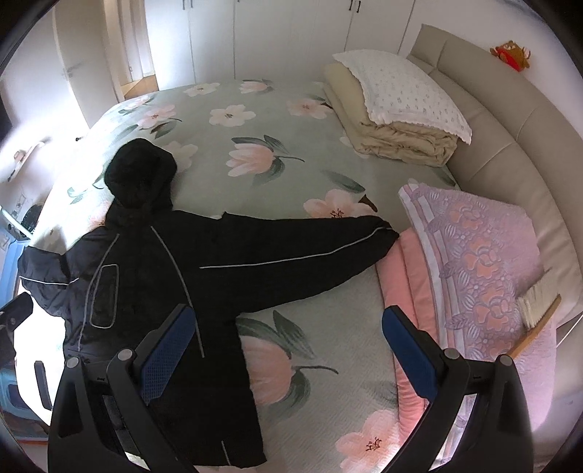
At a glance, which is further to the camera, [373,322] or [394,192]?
[394,192]

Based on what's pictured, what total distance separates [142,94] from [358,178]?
3147 mm

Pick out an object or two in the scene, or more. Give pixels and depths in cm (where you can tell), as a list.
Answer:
- folded beige quilt [397, 135]: 65.7 cm
- hood [140, 175]: 53.0 cm
- green floral bedsheet [277, 120]: 77.8 cm
- lilac patterned cover [481, 262]: 27.9 cm
- white dotted pillow [408, 91]: 53.9 cm
- curved headboard [510, 146]

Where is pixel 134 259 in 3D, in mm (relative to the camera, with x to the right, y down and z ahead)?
(-377, 45, 444)

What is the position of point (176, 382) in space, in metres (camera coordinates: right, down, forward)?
(-0.230, 0.285, 0.340)

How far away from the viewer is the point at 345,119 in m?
0.788

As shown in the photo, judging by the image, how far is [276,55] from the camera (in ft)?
4.219

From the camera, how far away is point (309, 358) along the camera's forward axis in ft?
1.351

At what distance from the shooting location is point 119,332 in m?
0.363

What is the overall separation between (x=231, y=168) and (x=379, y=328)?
0.591 metres

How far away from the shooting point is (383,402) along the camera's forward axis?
36.8 cm

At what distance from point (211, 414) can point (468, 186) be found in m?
1.071

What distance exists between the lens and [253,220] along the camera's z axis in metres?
0.514

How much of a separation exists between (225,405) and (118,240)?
0.470m

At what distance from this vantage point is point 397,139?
0.668 metres

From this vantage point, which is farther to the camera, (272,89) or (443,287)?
(272,89)

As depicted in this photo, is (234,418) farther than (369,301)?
No

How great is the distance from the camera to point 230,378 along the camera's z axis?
0.363 metres
